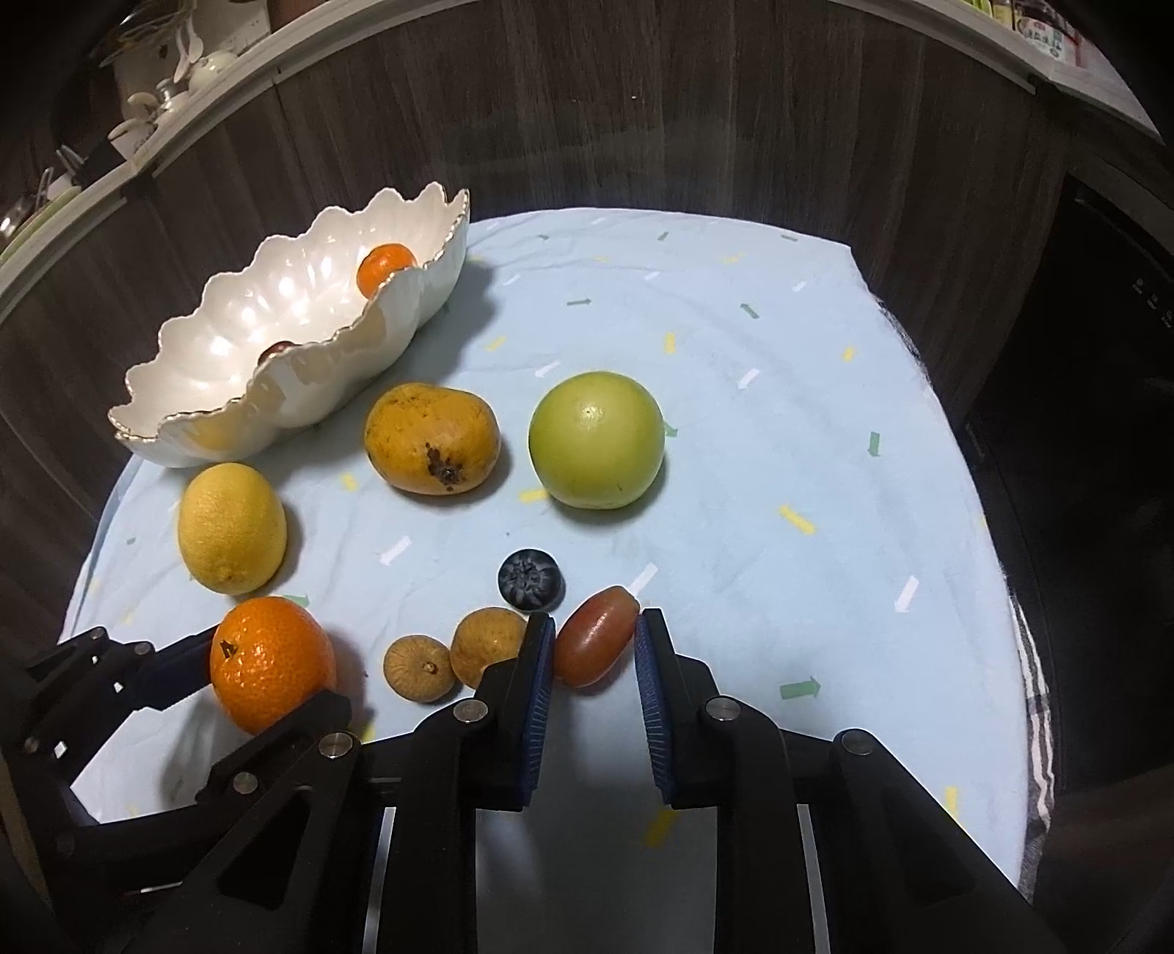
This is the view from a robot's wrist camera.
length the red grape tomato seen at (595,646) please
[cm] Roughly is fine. Around 3 centimetres, longest side.
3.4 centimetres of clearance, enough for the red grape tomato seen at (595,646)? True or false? true
